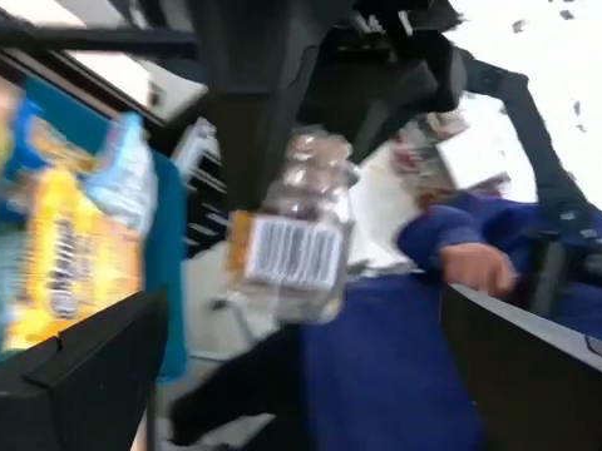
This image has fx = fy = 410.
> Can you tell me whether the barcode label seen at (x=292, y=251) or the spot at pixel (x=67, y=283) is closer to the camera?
the barcode label seen at (x=292, y=251)
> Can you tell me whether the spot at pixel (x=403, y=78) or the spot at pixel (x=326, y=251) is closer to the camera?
the spot at pixel (x=326, y=251)
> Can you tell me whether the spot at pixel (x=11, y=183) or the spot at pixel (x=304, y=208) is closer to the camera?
the spot at pixel (x=304, y=208)
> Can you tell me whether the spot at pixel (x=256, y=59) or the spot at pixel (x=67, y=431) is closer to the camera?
the spot at pixel (x=67, y=431)
